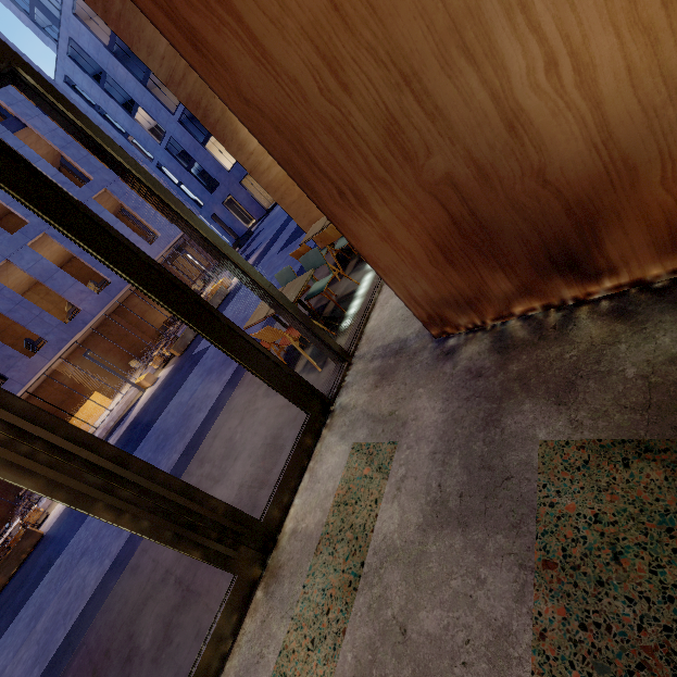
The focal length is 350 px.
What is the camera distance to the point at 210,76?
204 centimetres

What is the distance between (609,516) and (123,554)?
7.15 m

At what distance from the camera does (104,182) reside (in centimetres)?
1866

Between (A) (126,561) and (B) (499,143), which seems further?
(A) (126,561)

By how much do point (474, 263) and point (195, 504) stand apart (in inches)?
102

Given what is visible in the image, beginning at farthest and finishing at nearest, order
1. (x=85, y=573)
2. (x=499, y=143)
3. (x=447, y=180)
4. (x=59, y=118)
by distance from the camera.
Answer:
(x=85, y=573)
(x=59, y=118)
(x=447, y=180)
(x=499, y=143)

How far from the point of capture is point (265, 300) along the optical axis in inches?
138

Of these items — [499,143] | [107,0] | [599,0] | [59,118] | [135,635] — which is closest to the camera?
[599,0]

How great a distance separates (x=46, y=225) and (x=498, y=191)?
69.4 feet

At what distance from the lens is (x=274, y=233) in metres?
20.5

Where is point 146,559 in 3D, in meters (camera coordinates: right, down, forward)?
(-2.38, 2.73, 4.33)

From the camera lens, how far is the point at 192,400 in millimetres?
9195

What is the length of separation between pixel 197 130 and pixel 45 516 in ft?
108

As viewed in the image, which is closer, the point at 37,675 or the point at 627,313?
the point at 627,313

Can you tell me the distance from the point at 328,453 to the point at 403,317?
5.25ft

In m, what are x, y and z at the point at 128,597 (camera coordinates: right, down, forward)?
(-2.41, 2.97, 4.03)

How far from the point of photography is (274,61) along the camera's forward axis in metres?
1.85

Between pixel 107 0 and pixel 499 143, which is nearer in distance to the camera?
pixel 499 143

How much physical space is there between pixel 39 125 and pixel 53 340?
1091cm

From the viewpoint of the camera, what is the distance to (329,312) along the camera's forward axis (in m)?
5.31

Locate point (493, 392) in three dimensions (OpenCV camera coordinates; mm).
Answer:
(1047, 364, 2327)

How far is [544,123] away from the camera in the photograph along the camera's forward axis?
1.64 metres

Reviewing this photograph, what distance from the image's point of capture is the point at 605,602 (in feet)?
4.44
